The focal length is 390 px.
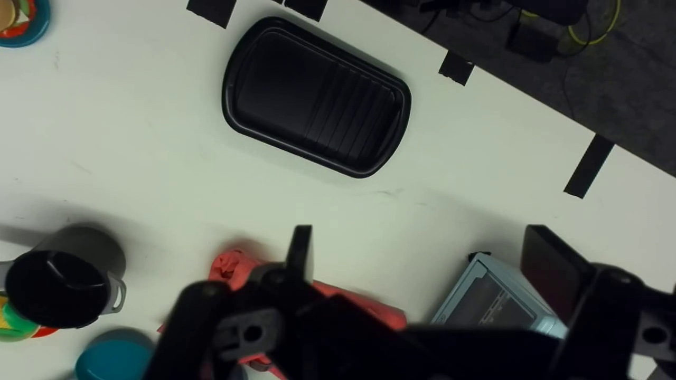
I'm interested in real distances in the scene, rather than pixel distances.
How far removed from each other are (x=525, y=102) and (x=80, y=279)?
2.334ft

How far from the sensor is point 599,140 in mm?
669

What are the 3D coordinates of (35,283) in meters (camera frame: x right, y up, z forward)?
(-0.387, -0.117, 0.493)

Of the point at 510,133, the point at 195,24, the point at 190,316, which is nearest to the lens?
the point at 190,316

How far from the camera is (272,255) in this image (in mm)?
615

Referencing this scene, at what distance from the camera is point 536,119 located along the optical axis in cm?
63.0

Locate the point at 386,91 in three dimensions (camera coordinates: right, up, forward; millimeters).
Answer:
(67, 144, 555)

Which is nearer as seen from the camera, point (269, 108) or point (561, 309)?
point (561, 309)

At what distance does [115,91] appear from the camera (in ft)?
1.606

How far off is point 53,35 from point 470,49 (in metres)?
1.275

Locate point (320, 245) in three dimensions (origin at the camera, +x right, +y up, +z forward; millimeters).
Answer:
(-31, -86, 627)

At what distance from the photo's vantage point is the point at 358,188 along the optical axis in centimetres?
60.7

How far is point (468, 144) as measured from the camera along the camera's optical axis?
62.1cm

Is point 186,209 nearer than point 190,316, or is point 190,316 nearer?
point 190,316

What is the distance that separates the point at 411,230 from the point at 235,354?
563mm

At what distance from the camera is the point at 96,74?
1.573ft

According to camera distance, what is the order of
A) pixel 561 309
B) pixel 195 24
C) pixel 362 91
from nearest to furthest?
pixel 561 309
pixel 195 24
pixel 362 91

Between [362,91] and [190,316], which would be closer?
[190,316]

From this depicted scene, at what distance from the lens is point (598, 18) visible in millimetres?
1445

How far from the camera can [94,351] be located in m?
0.599

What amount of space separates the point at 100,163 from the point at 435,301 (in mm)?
589

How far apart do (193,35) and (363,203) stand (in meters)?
0.335

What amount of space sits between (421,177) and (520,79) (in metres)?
1.087
